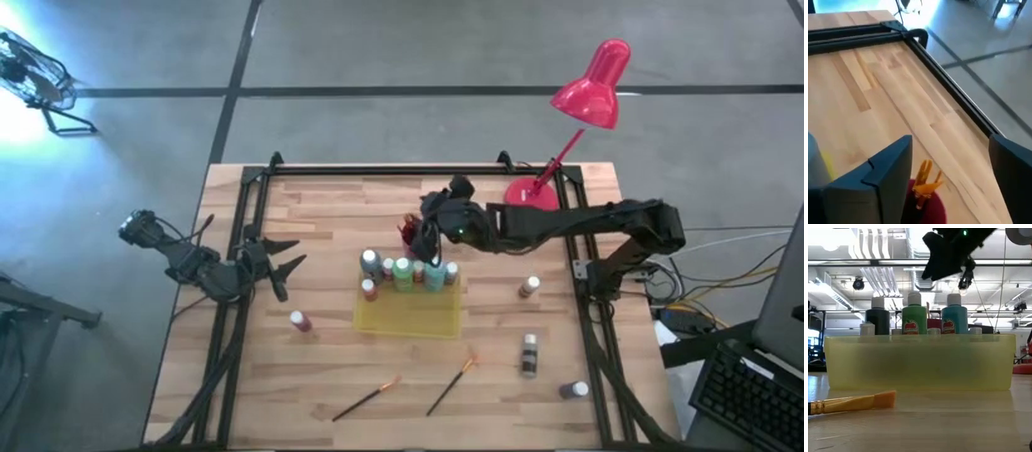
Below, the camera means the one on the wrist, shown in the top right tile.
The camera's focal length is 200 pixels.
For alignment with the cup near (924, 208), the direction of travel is left.
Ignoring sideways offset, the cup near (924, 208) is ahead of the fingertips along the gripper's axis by 0.06 meters.
